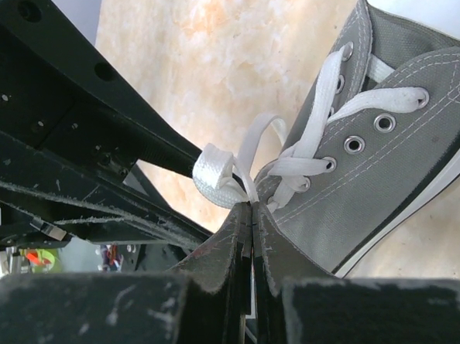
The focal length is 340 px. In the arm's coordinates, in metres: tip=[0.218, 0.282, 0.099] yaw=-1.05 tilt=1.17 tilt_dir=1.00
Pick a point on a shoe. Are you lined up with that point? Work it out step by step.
Shoe: pixel (432, 65)
Spot straight below the gripper: (304, 207)
Offset right in the image ≈ 0.064 m
Offset up in the image ≈ 0.059 m
Image right, in the arm's axes = (cos(yaw), sin(yaw)) = (cos(-1.05), sin(-1.05)) = (0.498, -0.867)
Image up, in the arm's axes = (-sin(yaw), cos(yaw)) = (0.867, 0.498)
Move = offset right * image right + offset up * image up = 0.064 * (0.498, -0.867) + 0.059 * (0.867, 0.498) = (0.083, -0.026) m
Goal = tip + move = (0.218, 0.282) + (0.083, -0.026) = (0.301, 0.256) m
Distance to move = sqrt(0.083^2 + (-0.026)^2) = 0.087 m
Lined up (within 0.02 m)? 0.087 >= 0.02, so no
